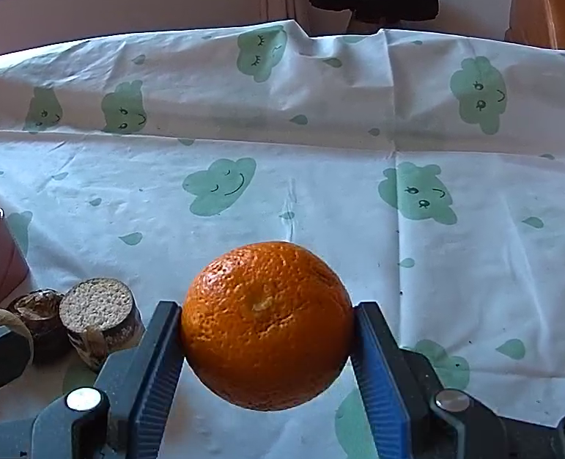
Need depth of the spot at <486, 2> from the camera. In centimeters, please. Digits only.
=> 190
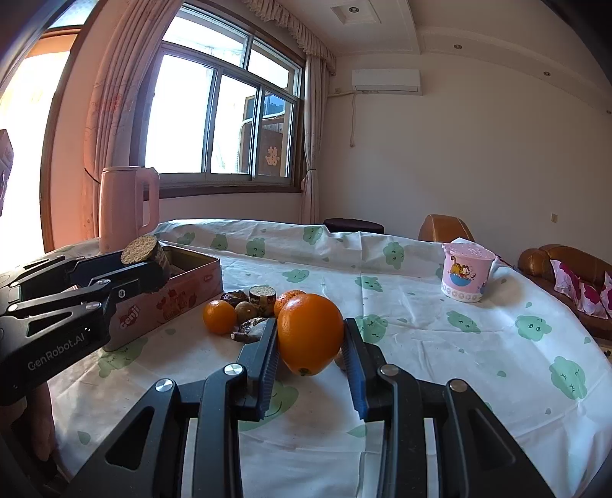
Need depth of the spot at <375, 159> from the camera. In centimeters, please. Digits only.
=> 231
